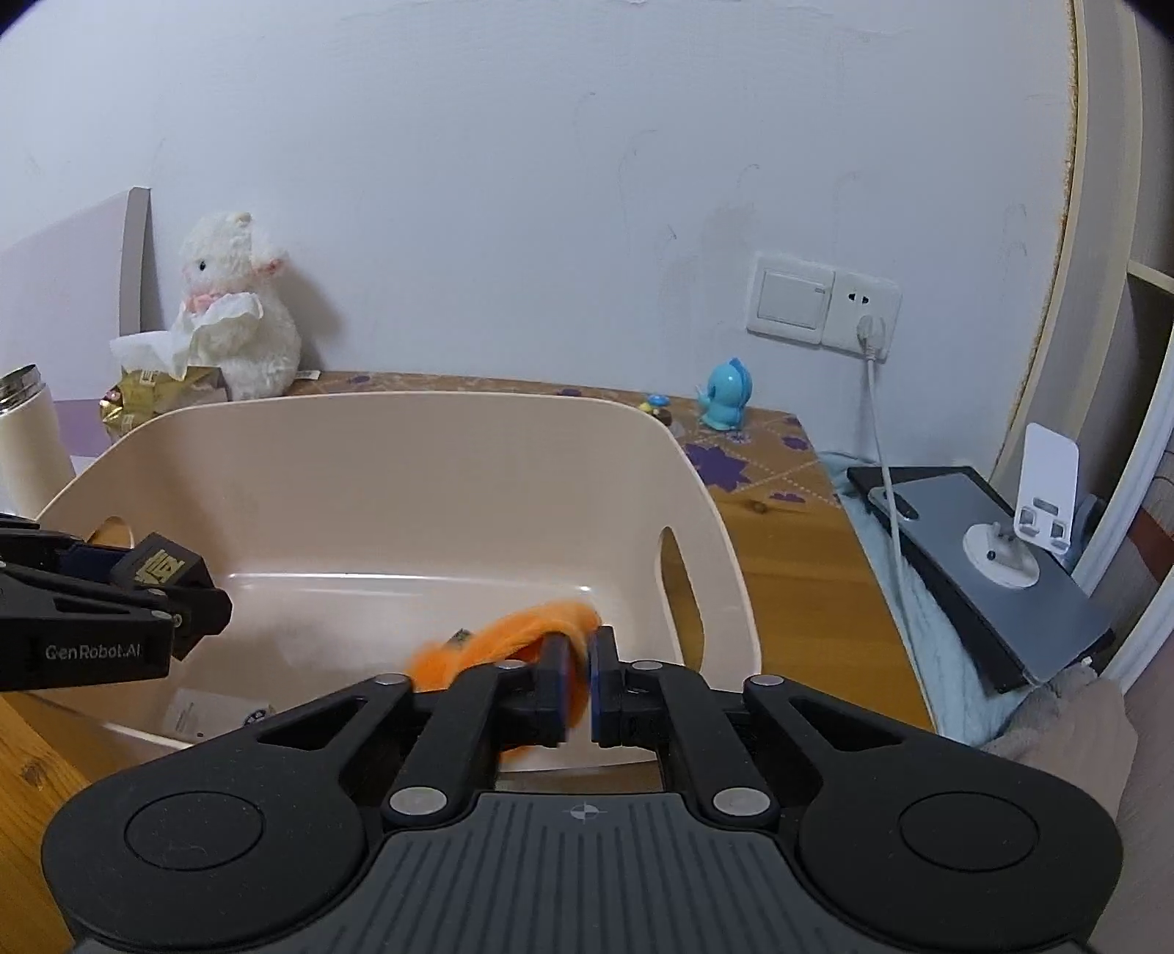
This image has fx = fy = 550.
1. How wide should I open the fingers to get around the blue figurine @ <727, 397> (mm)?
Approx. 45 millimeters.
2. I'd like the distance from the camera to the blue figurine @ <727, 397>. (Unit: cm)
Approx. 50.7 centimeters.
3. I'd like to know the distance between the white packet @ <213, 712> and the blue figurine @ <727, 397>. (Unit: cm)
Approx. 48.5 centimeters.
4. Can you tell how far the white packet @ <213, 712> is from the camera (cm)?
Approx. 22.2 centimeters.
